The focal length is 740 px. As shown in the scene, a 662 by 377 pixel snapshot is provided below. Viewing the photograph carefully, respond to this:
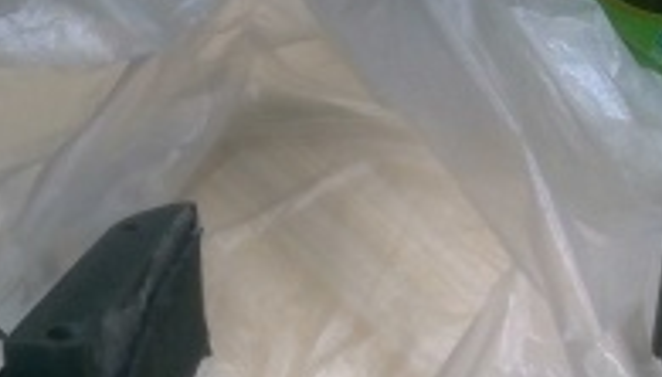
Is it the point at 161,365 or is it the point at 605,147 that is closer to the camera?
the point at 161,365

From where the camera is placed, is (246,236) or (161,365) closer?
(161,365)

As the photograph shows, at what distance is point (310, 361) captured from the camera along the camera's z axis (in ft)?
0.813

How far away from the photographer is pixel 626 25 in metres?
0.302

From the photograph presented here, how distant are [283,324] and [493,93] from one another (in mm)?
109

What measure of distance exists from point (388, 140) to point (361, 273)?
69 mm

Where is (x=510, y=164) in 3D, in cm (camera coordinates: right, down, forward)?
(5.5, -0.7, 22.2)

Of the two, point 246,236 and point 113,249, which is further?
point 246,236

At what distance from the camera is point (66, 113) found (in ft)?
1.006

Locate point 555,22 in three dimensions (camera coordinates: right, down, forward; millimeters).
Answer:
(69, -51, 224)

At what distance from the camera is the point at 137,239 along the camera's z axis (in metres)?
0.092

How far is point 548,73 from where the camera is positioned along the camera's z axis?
0.701 feet

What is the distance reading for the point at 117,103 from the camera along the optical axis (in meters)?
0.297

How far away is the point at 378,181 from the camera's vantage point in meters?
0.299

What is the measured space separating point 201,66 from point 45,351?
9.53 inches

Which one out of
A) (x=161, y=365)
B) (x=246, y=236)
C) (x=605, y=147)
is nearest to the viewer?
(x=161, y=365)

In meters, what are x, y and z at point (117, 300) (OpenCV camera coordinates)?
(-0.022, 0.012, 0.077)

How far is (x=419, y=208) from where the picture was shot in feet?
0.933

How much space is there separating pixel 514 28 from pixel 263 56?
12.7cm

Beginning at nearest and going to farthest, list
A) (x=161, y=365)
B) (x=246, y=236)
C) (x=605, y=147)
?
1. (x=161, y=365)
2. (x=605, y=147)
3. (x=246, y=236)

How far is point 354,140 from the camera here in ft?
1.043

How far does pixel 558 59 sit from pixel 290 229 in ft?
0.406
